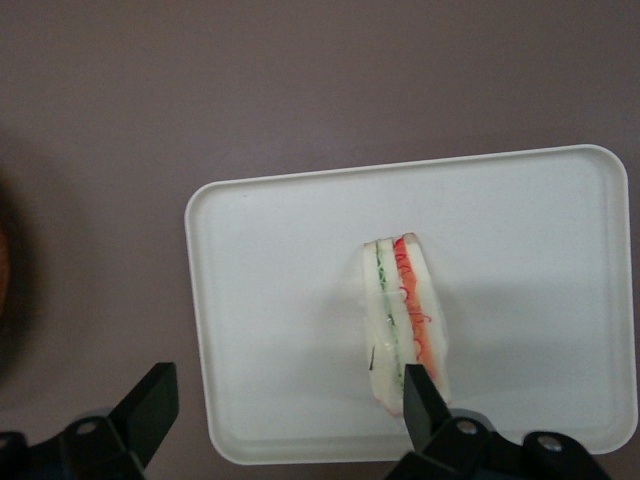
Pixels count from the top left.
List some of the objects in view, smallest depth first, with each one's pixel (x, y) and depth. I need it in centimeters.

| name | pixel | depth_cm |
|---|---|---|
| sandwich | [405, 323] | 28.9 |
| white rectangular tray | [527, 253] | 33.5 |
| brown round object | [4, 250] | 37.1 |

